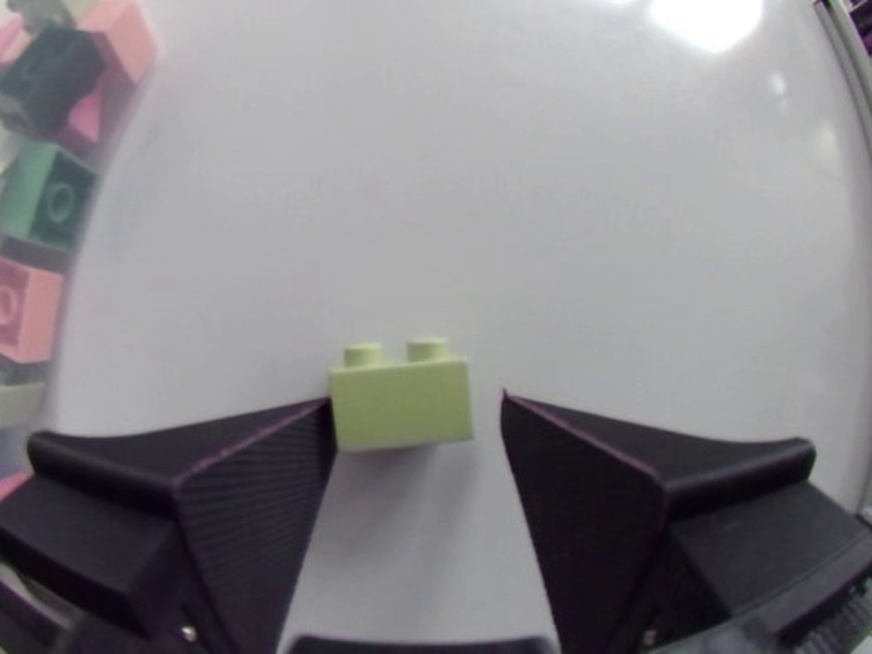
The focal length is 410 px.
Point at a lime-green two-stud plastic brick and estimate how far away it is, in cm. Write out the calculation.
Position in the image: (400, 393)
Edge pixels: (331, 399), (469, 388)
Size in pixels = sqrt((469 - 331)^2 + (399 - 388)^2) = 138 px
True size: about 3.1 cm
Distance from the camera = focal length * true size / size in pixels = 410 * 3.1 / 138 = 9.2 cm
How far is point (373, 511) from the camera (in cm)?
11.6
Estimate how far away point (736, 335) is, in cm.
13.4
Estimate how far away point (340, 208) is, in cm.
12.3
